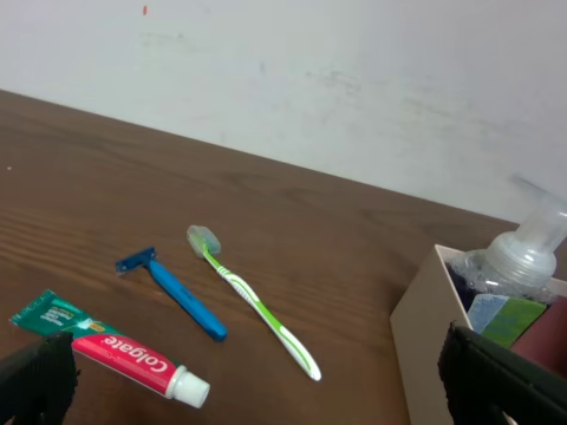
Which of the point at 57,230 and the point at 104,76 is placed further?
the point at 104,76

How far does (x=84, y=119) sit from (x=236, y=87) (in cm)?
24.0

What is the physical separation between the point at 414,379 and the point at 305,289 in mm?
125

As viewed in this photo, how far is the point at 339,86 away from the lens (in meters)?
0.570

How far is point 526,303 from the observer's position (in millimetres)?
298

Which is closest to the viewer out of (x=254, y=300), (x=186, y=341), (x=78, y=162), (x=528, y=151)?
(x=186, y=341)

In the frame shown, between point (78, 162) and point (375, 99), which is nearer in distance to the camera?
point (78, 162)

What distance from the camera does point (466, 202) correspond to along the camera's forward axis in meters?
0.661

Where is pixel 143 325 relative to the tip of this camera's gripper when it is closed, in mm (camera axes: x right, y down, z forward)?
(-101, 55, 197)

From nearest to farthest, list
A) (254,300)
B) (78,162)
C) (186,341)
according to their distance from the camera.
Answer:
(186,341) < (254,300) < (78,162)

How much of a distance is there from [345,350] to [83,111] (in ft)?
1.749

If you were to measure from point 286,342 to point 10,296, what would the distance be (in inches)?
8.59

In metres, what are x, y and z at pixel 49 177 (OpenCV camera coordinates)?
(-0.270, -0.040, 0.419)

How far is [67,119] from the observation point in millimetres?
551

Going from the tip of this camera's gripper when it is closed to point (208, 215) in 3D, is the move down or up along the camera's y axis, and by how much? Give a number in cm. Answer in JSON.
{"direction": "up", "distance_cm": 3.0}

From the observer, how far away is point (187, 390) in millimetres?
241

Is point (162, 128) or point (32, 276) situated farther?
point (162, 128)

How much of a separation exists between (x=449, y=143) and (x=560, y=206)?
0.353m

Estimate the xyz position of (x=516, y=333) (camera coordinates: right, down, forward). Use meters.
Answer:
(0.183, 0.096, 0.316)

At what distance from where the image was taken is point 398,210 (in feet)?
1.962

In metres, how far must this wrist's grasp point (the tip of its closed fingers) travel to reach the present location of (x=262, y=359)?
0.220

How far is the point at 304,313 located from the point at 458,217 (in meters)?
0.390

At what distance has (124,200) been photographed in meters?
0.423

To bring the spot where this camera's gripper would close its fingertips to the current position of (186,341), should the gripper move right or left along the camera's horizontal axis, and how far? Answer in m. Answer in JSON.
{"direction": "left", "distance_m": 0.067}

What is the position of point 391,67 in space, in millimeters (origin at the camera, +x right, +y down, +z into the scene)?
(151, -204, 555)

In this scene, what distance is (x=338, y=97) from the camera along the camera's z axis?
0.577m

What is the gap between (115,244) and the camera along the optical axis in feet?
1.177
